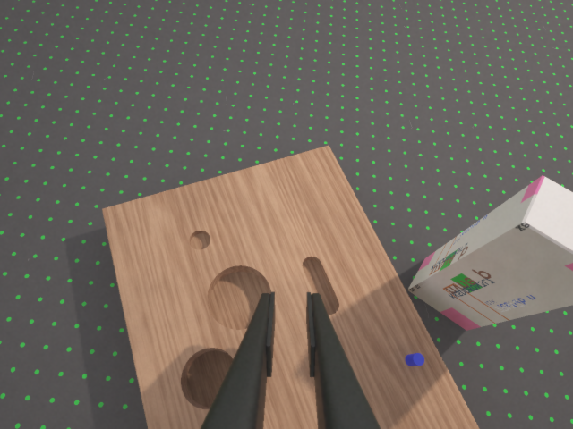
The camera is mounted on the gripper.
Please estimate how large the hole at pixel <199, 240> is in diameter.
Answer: Around 1.3 centimetres
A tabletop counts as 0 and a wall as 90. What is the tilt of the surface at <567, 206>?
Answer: Around 0°
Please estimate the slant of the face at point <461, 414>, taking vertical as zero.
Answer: Around 90°
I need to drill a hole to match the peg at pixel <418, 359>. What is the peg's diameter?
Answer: Around 0.6 centimetres
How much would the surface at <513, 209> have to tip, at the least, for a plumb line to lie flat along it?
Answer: Around 0°
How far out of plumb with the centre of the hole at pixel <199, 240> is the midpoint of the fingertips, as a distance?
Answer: Around 6.8 centimetres
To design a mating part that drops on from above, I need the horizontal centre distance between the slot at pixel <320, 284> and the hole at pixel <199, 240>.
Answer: Around 7.7 centimetres
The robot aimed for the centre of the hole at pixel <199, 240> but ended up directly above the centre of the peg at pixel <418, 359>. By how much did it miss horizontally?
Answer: Around 13.8 centimetres
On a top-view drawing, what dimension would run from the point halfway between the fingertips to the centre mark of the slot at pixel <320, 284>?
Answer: Around 2.8 centimetres
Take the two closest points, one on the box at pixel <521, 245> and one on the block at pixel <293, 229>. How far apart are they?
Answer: Around 1.4 centimetres
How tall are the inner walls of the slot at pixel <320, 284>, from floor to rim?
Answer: Around 0.7 centimetres
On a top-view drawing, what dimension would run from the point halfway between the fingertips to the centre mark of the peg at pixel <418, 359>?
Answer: Around 7.3 centimetres
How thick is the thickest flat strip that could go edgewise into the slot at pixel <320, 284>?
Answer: Around 1.2 centimetres
